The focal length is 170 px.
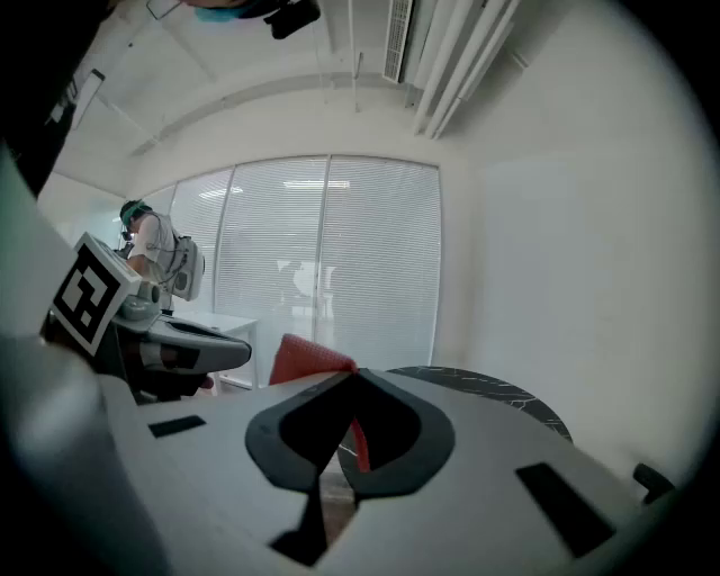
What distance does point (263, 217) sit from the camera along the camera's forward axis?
140.7 centimetres

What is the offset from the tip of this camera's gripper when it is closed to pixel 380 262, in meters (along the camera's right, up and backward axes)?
(0.189, 0.252, -1.334)

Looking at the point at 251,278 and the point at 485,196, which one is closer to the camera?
the point at 485,196

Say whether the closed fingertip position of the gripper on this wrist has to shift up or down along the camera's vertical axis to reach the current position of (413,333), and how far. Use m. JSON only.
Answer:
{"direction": "down", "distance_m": 0.375}

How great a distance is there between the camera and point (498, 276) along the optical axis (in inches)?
40.06

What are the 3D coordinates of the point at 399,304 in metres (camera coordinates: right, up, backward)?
(0.351, -0.161, -1.454)

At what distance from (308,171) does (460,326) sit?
202.1 cm

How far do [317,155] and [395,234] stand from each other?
1072 mm

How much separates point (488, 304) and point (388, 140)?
1.729 meters

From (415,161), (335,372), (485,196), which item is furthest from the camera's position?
(415,161)

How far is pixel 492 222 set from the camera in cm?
107.3

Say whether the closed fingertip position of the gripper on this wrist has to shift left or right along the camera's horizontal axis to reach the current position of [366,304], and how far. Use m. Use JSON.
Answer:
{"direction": "right", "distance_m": 0.063}

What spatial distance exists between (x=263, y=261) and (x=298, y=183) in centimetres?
79.0

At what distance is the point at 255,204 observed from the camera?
1.398m

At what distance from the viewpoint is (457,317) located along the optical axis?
1411 millimetres

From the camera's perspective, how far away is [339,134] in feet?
4.401

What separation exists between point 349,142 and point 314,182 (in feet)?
1.769

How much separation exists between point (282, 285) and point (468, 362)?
1.792 meters

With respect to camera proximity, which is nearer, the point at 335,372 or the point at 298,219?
the point at 335,372

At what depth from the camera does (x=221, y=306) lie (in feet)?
4.681

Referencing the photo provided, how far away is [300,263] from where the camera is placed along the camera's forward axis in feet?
4.705

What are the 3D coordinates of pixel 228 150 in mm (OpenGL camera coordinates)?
(-1489, 1549, -1335)

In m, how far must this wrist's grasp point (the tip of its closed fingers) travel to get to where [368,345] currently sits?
1.432

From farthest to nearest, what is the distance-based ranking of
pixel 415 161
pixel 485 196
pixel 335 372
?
pixel 415 161
pixel 485 196
pixel 335 372

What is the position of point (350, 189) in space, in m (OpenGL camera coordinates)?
(-0.082, 0.866, -1.407)

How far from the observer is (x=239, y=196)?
4.558 ft

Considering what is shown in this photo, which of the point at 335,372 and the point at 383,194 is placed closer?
the point at 335,372
